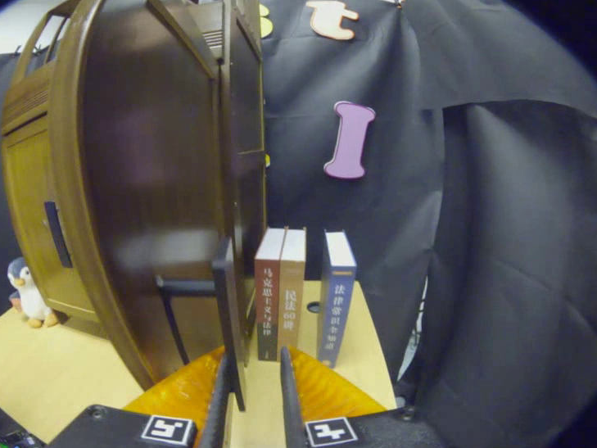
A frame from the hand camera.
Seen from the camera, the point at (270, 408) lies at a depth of 13.9 cm.
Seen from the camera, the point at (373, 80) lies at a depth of 36.1 cm.
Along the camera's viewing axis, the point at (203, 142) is 11.1 cm out.
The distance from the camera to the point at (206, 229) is 12.3 cm.
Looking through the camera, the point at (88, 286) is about 5.3 cm away.
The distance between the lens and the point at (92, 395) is 11.6 cm.
